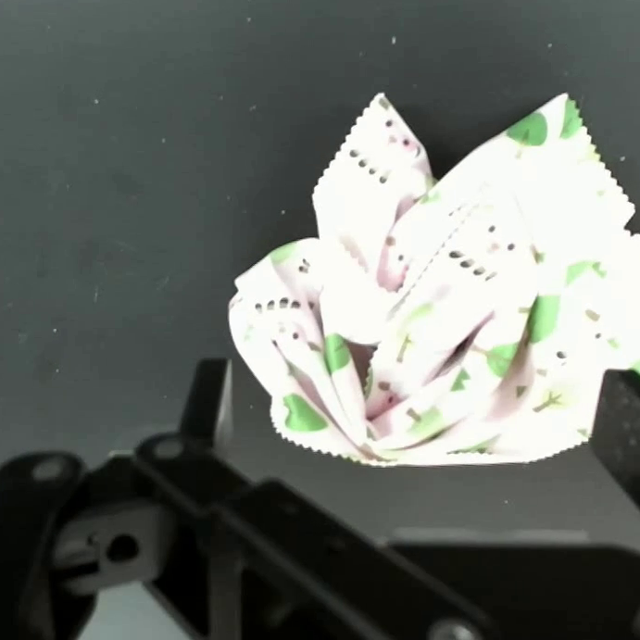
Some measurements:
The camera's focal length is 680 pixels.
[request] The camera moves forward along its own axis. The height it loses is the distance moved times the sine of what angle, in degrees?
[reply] 63°
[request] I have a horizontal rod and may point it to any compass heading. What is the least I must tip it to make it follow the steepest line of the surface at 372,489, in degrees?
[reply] 0°
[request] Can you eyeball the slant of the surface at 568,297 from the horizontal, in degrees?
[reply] 44°
